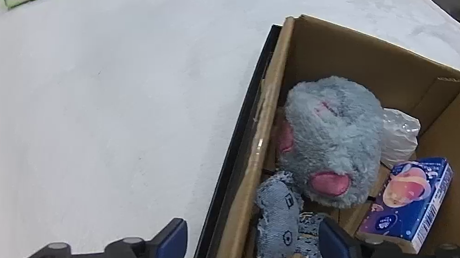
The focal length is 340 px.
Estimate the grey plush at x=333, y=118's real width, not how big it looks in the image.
0.06 m

